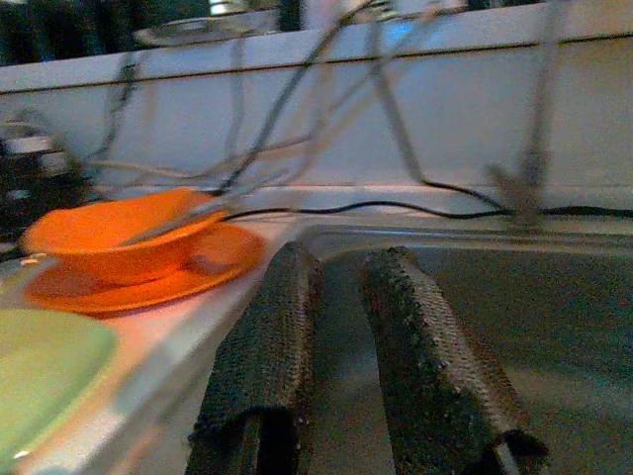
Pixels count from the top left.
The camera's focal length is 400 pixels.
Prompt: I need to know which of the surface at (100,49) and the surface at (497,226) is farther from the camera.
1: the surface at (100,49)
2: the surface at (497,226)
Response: 1

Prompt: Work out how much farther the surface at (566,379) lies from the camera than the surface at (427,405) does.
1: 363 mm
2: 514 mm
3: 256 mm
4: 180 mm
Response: 1

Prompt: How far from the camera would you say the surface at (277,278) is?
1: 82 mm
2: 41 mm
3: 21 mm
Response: 1

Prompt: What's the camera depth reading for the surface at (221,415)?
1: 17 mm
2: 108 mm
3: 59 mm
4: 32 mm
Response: 3

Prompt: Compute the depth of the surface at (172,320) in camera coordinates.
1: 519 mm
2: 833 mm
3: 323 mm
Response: 3

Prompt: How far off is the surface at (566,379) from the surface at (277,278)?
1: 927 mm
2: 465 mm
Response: 2

